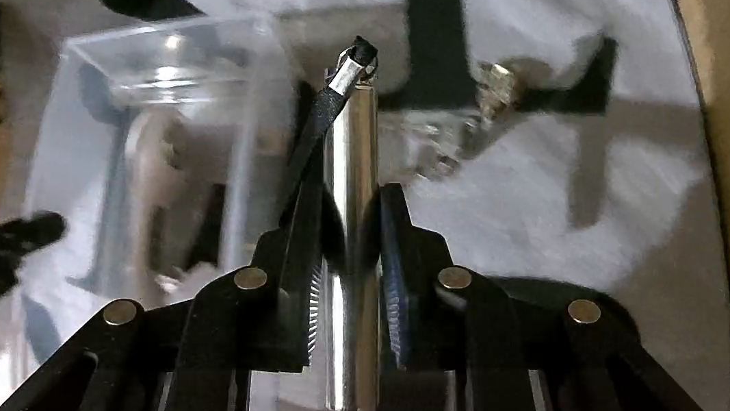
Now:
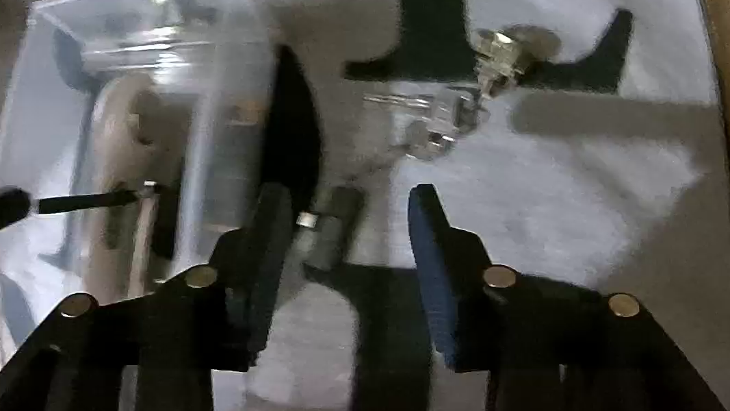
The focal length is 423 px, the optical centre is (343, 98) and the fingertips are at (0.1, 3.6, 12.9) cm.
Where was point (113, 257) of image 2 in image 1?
[149, 276]
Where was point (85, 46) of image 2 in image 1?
[114, 81]
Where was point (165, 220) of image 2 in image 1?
[201, 242]
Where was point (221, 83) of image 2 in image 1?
[252, 113]
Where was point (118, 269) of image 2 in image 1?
[153, 288]
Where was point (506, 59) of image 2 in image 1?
[504, 88]
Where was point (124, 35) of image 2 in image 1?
[152, 72]
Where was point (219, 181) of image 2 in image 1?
[252, 204]
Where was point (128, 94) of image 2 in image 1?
[160, 126]
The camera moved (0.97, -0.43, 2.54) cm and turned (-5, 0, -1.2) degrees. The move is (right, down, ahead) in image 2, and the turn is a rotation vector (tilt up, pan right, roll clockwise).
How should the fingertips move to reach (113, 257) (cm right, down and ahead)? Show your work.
Same point in image 1: (149, 276)
Lens distortion: too large to triangulate
Depth by eye: about 19.5 cm
Right of the camera: about -12.6 cm
Down from the camera: about 8.7 cm
Offset = (right, down, depth) - fingertips = (-12.6, 8.7, 19.5) - (0.1, 3.6, 12.9) = (-12.7, 5.1, 6.6) cm
Would closing now pinch that exact spot? no
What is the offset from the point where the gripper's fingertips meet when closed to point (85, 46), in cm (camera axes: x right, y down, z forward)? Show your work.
Same point in image 1: (114, 81)
Lens distortion: too large to triangulate
Depth by eye: about 25.3 cm
Right of the camera: about -17.9 cm
Down from the camera: about -3.6 cm
Offset = (right, down, depth) - fingertips = (-17.9, -3.6, 25.3) - (0.1, 3.6, 12.9) = (-18.0, -7.2, 12.4) cm
Would closing now pinch that exact spot? no
